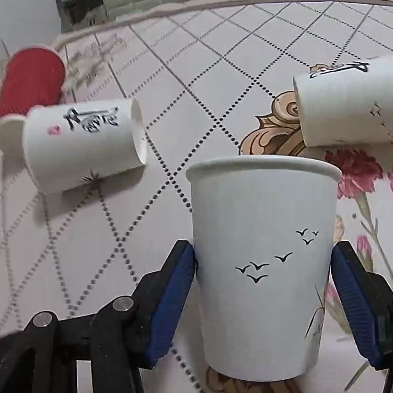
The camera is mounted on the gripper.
Which one is more in the foreground, the red ribbed cup seen at (x=28, y=83) or the spot at (x=70, y=224)?

spot at (x=70, y=224)

The spot at (x=146, y=362) — depth in centimeters? Leave out the unit.

6

From the camera's point of view, how much farther is the spot at (x=50, y=8) than the spot at (x=168, y=165) in centimeters? Leave out the unit.

51

Does the spot at (x=149, y=227) appear closer to the camera than the spot at (x=360, y=49) in this picture?

yes

What distance separates the spot at (x=89, y=138) from the camera in centimeters? Leave out the unit.

19

Could you tell me how far apart the spot at (x=70, y=224) and the red ribbed cup seen at (x=28, y=83) really are in centimeters? Leave out the unit.

16

dist the spot at (x=50, y=8) to the spot at (x=146, y=362) in centimeters? Leave out the unit.

106

